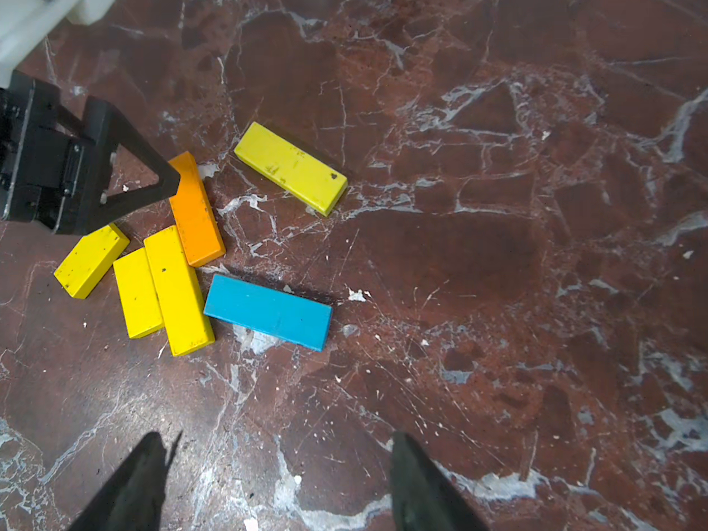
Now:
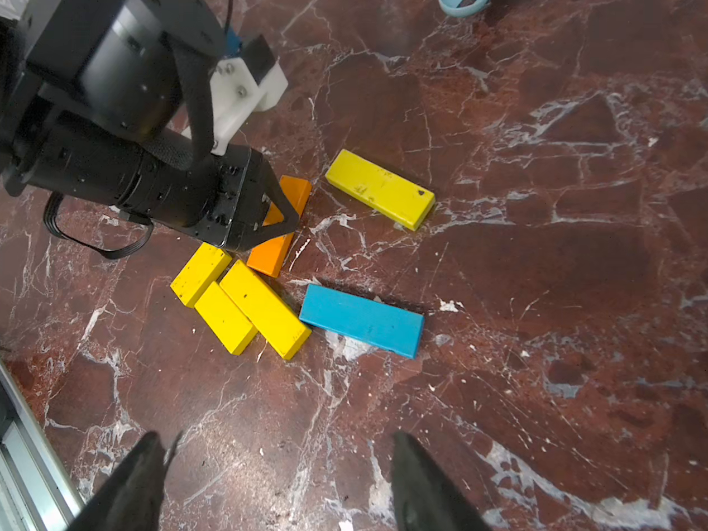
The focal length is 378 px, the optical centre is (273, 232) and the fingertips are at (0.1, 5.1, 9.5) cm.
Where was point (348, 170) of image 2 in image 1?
[259, 145]
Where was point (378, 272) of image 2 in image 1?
[289, 259]
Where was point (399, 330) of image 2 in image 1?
[307, 323]
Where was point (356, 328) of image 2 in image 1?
[263, 321]
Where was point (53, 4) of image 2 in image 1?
out of view
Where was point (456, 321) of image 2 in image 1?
[363, 311]
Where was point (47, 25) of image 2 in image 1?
out of view
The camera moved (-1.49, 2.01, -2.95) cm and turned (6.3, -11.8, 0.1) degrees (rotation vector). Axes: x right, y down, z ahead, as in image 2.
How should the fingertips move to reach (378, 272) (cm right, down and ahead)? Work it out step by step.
Match in image 1: (289, 259)
Lens distortion: small
With the camera's turn undone = (289, 259) rotated by (-6.3, 11.8, -0.1) degrees = (370, 303)
Disparity in y = 303 − 272 = 31 px
Pixels from centre = 303 − 232 = 71 px
Depth = (focal length × move down − pixels from centre × move ahead) / disparity = (378 × 2.01 − 71 × (-2.95)) / 31 = (759.78 − (-209.45)) / 31 = 969.23 / 31 = 31.3 cm
Right of the camera ≈ 8.7 cm
Down from the camera ≈ 3.1 cm
From the fingertips = (right, down, depth) − fingertips = (8.7, 3.1, 31.3) − (0.1, 5.1, 9.5) = (8.6, -2.0, 21.8) cm
Would the fingertips close on that exact spot? no
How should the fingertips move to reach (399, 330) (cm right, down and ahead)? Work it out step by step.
Match in image 1: (307, 323)
Lens distortion: small
With the camera's turn undone = (307, 323) rotated by (-6.3, 11.8, -0.1) degrees = (391, 373)
Disparity in y = 373 − 330 = 43 px
Pixels from centre = 373 − 232 = 141 px
Depth = (focal length × move down − pixels from centre × move ahead) / disparity = (378 × 2.01 − 141 × (-2.95)) / 43 = (759.78 − (-415.95)) / 43 = 1175.73 / 43 = 27.3 cm
Right of the camera ≈ 9.1 cm
Down from the camera ≈ 6.7 cm
From the fingertips = (right, down, depth) − fingertips = (9.1, 6.7, 27.3) − (0.1, 5.1, 9.5) = (9.0, 1.6, 17.8) cm
Would the fingertips close on that exact spot? no
